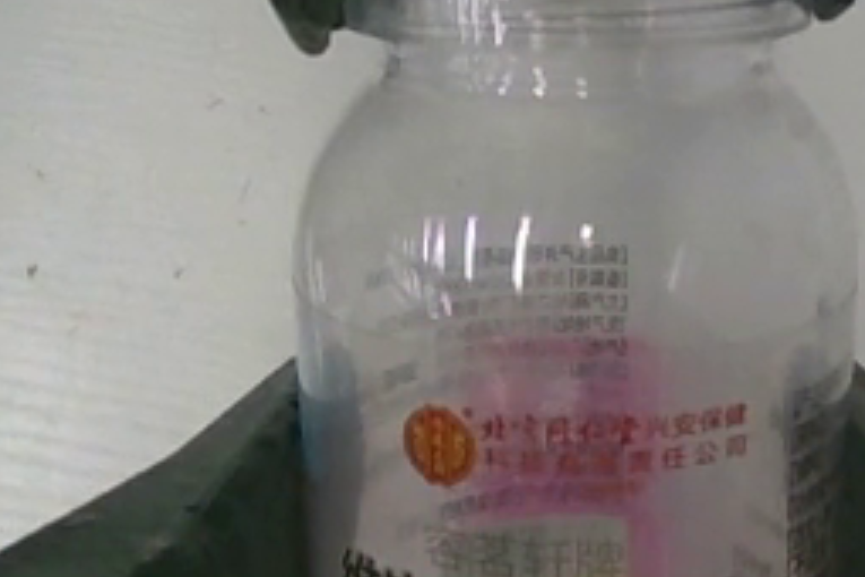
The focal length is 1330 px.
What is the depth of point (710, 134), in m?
0.10
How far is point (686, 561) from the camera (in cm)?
10.3
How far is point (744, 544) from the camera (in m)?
0.11
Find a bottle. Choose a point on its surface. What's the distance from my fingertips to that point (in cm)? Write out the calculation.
Where the fingertips would meet: at (579, 387), depth ≈ 14.9 cm
Bottle: at (574, 273), depth ≈ 9.8 cm
Ahead = object depth - fingertip depth = 9.8 - 14.9 = -5.1 cm
Right of the fingertips ≈ 0.0 cm
Down from the fingertips ≈ -1.4 cm
Straight-line distance = √(ahead² + right² + down²) = √((-5.1)² + 0.0² + (-1.4)²) = 5.3 cm
